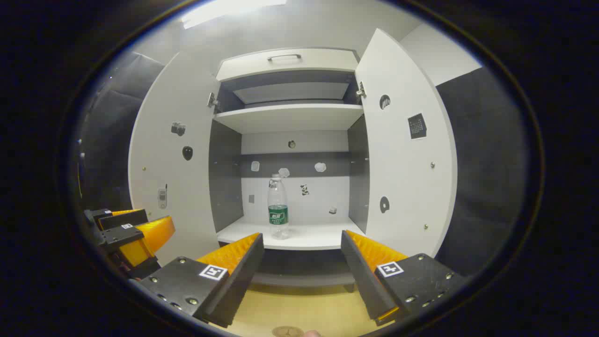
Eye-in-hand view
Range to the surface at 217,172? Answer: About 46.6 centimetres
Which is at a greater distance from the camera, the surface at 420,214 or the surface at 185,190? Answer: The surface at 185,190
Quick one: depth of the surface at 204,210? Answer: About 34.9 centimetres
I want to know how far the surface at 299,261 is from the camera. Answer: About 57.0 centimetres
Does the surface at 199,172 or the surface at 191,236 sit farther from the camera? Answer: The surface at 199,172
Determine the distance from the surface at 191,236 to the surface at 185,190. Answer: About 13.3 centimetres
